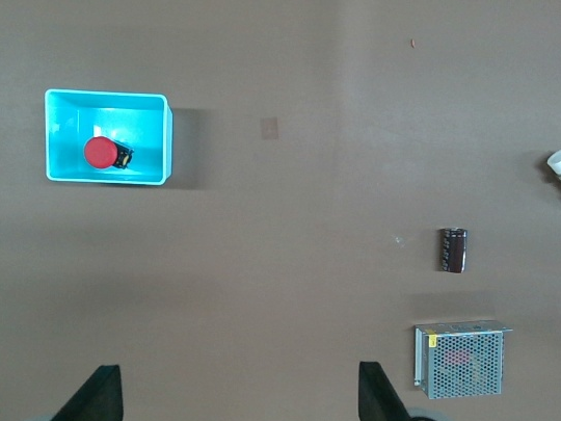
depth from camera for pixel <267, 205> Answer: 57.4 cm
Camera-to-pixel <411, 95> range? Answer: 57.4 cm
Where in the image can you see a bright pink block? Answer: There isn't a bright pink block in this view.
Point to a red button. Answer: <101, 154>
